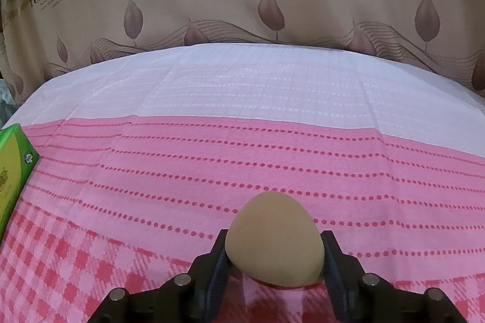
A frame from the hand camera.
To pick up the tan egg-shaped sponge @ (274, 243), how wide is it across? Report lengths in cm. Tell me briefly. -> The estimated width of the tan egg-shaped sponge @ (274, 243) is 4 centimetres.
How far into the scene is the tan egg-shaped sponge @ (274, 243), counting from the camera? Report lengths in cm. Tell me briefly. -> The distance between the lens and the tan egg-shaped sponge @ (274, 243) is 9 centimetres.
